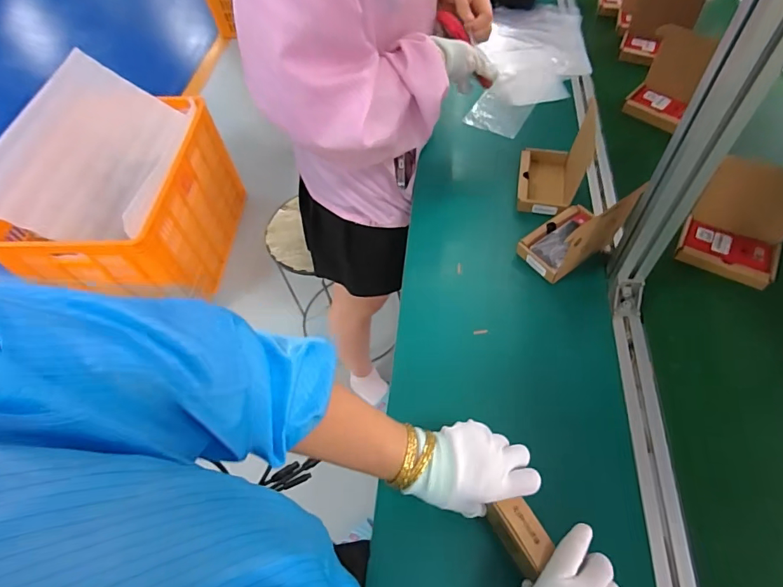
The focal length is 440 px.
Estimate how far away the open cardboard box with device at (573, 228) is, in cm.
64.1
